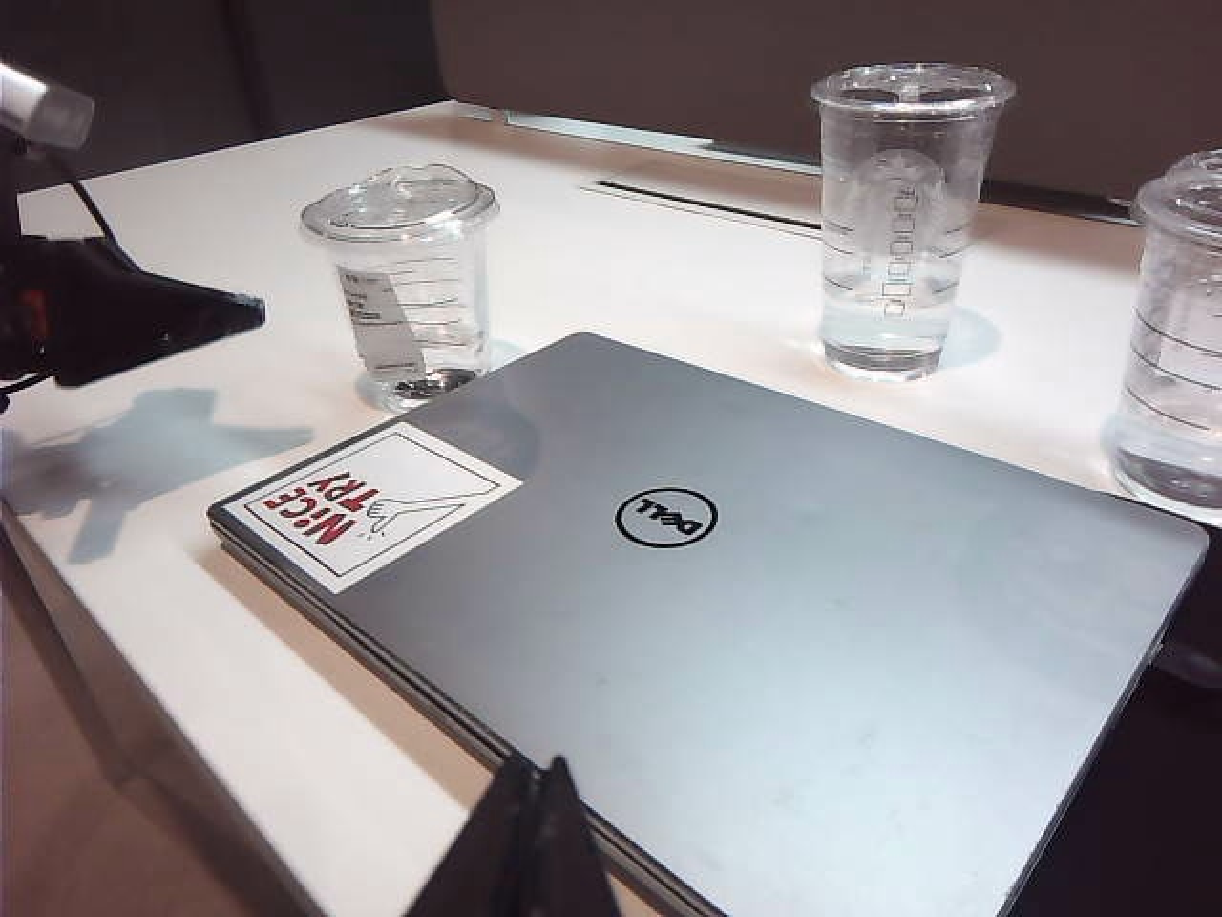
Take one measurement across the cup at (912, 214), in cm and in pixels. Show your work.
Physical size ≈ 15.8 cm
Opposite edges: (912, 63), (912, 377)
Apparent size = 377 - 63 = 314 px
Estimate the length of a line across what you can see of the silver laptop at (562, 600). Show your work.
Physical size ≈ 32.8 cm
Opposite edges: (231, 497), (1088, 764)
Apparent size = sqrt((1088 - 231)^2 + (764 - 497)^2) = 898 px
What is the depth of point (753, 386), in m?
0.427
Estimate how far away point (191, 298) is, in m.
0.385
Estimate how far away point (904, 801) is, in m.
0.228
